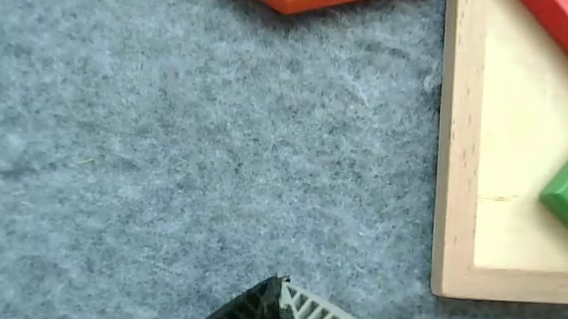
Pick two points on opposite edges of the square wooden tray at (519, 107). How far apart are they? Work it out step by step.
True size ≈ 8.4 cm
Opposite edges: (526, 300), (540, 26)
Apparent size = √((540 − 526)² + (300 − 26)²) = 274 px
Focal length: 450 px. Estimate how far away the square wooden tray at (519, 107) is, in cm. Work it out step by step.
Depth = focal length × true size / apparent size = 450 × 8.4 / 274 = 13.8 cm
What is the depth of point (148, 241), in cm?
12.7
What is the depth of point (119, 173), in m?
0.127
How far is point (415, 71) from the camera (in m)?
0.138
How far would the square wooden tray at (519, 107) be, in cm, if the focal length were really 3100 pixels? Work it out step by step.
Depth = focal length × true size / apparent size = 3100 × 8.4 / 274 = 95.0 cm
